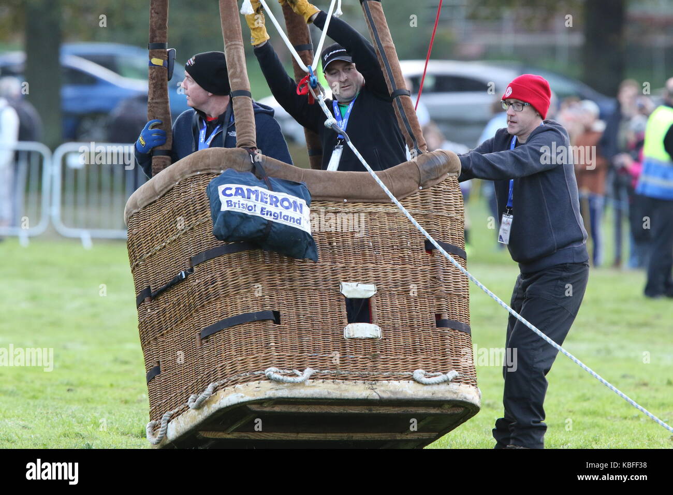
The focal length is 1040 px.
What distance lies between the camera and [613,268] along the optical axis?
14523 mm

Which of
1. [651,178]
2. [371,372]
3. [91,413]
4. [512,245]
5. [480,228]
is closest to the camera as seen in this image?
[371,372]

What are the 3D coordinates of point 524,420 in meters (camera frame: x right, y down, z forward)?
(0.94, 0.87, 5.20)

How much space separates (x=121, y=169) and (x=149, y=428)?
1021 cm

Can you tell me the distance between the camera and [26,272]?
12281mm

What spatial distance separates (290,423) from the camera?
4883mm

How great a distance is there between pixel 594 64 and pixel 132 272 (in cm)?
1928

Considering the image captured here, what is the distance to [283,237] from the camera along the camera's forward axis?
439 centimetres

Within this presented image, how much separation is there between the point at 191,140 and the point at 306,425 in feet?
5.54

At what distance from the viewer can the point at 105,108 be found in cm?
2255

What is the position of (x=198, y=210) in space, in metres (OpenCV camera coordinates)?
(-0.62, -0.17, 4.65)

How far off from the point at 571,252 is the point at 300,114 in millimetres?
1625

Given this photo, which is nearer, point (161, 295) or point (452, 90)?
point (161, 295)

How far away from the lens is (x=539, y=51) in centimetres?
4178

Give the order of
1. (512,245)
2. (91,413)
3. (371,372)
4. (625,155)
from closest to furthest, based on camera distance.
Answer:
(371,372), (512,245), (91,413), (625,155)

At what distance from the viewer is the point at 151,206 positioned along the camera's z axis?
503 centimetres

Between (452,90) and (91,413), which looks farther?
(452,90)

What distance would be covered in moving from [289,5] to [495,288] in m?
6.98

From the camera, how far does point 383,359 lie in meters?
4.61

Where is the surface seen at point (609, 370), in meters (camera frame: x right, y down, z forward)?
(2.18, 0.98, 8.29)

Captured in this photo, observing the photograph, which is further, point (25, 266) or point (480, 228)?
point (480, 228)

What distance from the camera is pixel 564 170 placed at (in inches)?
211

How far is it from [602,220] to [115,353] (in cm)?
977
